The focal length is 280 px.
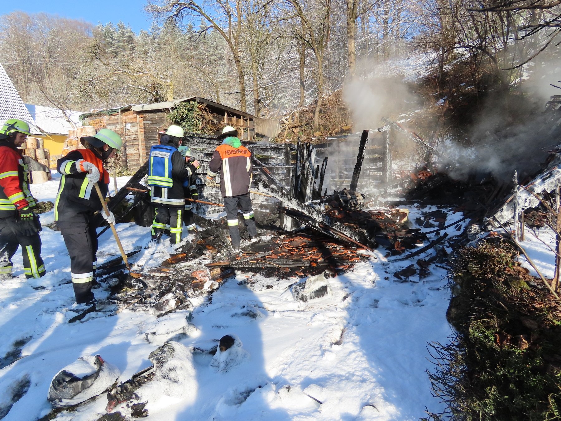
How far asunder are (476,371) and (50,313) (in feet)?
13.4

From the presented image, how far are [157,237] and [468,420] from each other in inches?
201

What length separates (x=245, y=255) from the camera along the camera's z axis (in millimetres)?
4789

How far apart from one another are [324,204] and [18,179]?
17.8ft

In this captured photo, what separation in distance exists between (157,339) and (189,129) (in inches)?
423

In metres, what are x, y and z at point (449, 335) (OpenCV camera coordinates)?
(1.44, 1.06, 2.38)

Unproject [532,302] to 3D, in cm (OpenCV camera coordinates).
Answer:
(139, 51, 154)

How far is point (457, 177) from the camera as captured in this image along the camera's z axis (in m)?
7.70

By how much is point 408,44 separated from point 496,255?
1928 cm

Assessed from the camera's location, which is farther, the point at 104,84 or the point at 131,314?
the point at 104,84

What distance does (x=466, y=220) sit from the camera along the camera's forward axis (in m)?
5.32

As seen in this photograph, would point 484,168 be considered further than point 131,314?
Yes

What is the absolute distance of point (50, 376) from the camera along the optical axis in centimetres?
224

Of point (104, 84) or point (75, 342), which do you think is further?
point (104, 84)

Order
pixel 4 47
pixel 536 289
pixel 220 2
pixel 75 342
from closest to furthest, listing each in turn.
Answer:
1. pixel 536 289
2. pixel 75 342
3. pixel 220 2
4. pixel 4 47

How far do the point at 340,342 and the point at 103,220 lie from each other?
364 centimetres

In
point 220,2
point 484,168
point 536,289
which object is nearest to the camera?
point 536,289

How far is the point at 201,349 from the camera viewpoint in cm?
253

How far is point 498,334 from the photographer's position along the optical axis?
5.16 ft

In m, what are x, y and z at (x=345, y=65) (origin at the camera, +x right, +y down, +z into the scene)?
(5.81, -12.88, 24.86)

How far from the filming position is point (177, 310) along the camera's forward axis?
10.7 feet

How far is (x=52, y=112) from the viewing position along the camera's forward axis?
20906 millimetres

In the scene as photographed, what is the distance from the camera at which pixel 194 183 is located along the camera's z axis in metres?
6.21
